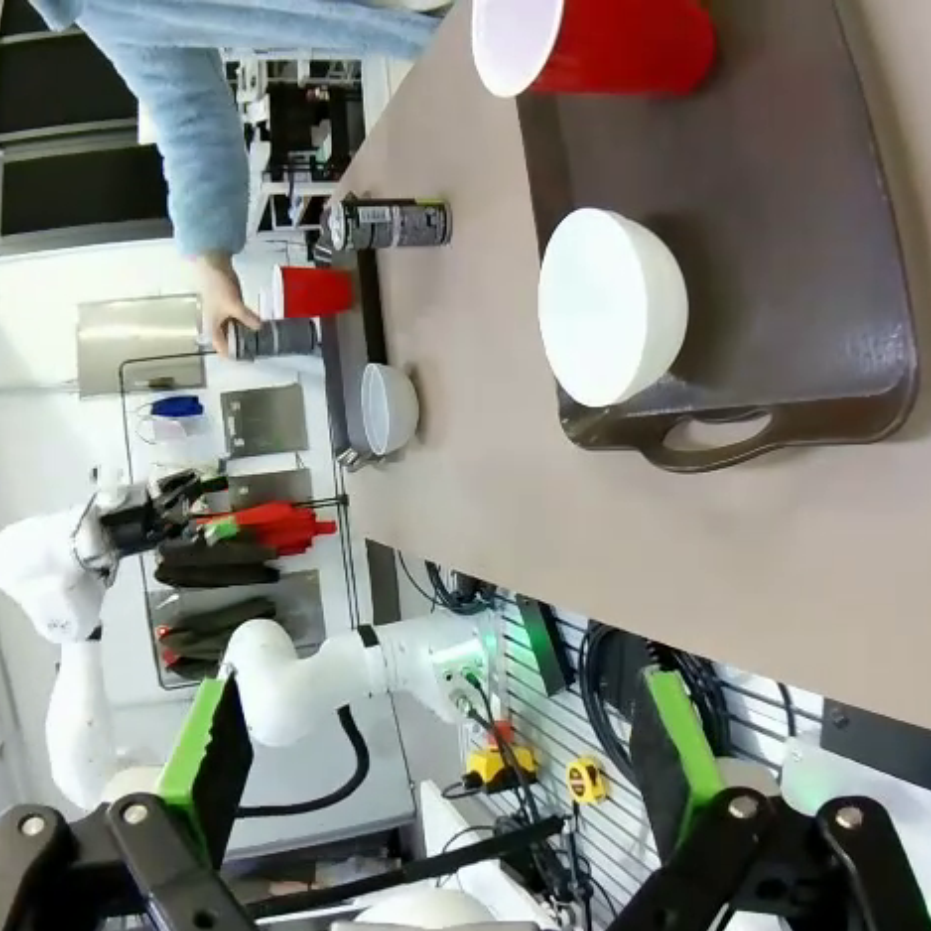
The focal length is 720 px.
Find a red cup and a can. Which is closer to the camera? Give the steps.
Red cup: at (628, 64), depth ~ 30.4 cm
Can: at (364, 223), depth ~ 66.1 cm
Depths: 30.4 < 66.1
Closer to the camera: red cup
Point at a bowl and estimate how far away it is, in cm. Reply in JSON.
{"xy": [610, 282], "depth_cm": 36.8}
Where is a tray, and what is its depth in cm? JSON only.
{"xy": [757, 177], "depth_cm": 31.7}
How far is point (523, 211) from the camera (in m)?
0.56
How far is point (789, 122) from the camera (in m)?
0.29
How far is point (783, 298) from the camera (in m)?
0.32
